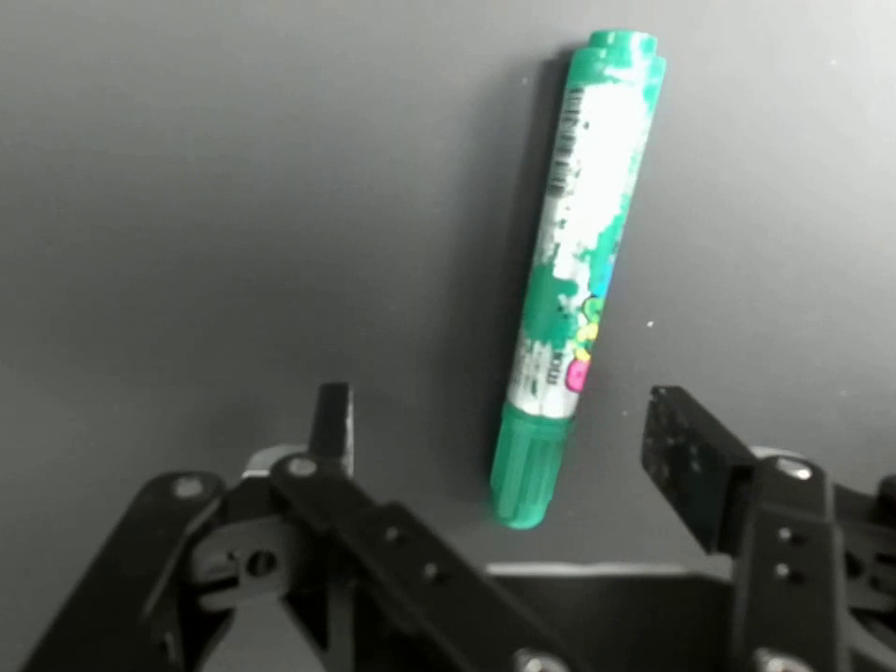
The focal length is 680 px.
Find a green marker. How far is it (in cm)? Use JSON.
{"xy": [617, 68], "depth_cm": 14.3}
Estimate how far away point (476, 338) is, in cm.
17.6
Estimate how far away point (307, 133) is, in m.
0.16
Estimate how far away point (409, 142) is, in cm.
16.1
